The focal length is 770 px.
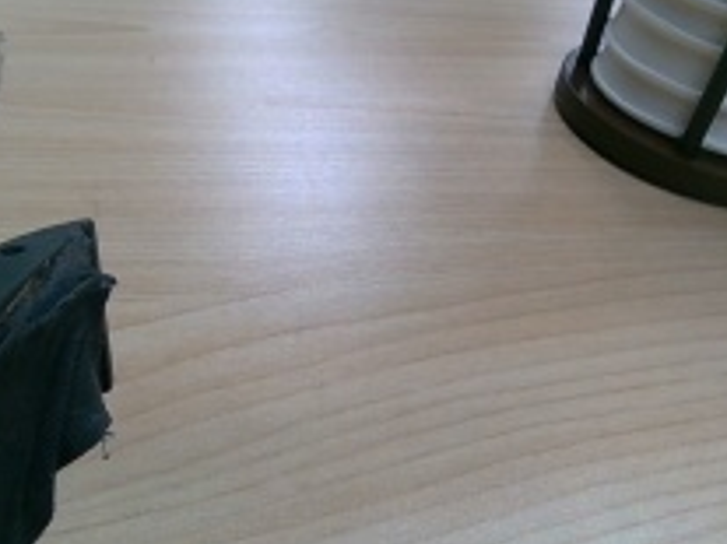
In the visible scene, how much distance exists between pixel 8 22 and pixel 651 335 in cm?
24.0

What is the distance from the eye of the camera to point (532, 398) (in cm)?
17.5

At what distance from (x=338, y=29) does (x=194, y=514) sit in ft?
0.747

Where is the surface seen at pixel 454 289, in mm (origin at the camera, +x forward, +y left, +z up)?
(199, -24, -4)

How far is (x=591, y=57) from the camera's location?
0.288m

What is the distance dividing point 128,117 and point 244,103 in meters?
0.039

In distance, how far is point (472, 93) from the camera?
28.9cm

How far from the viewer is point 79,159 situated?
215 millimetres

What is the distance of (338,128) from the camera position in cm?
25.3

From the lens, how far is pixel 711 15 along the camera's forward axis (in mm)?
230

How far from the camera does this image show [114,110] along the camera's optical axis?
9.34 inches

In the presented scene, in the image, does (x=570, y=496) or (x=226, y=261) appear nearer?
(x=570, y=496)

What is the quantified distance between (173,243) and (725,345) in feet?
0.478

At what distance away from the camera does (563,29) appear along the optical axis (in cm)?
35.8

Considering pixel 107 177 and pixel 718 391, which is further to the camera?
pixel 107 177

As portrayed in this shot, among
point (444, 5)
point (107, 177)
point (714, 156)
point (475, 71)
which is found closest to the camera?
point (107, 177)

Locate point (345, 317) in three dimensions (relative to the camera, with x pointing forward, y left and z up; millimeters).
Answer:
(185, 4, -11)

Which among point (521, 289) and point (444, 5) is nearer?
point (521, 289)

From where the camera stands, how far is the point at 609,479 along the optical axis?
0.527 feet

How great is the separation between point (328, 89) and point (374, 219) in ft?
0.248

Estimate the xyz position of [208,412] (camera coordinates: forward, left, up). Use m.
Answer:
(0.157, 0.032, -0.029)

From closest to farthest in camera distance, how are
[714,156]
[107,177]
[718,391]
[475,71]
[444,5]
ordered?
1. [718,391]
2. [107,177]
3. [714,156]
4. [475,71]
5. [444,5]
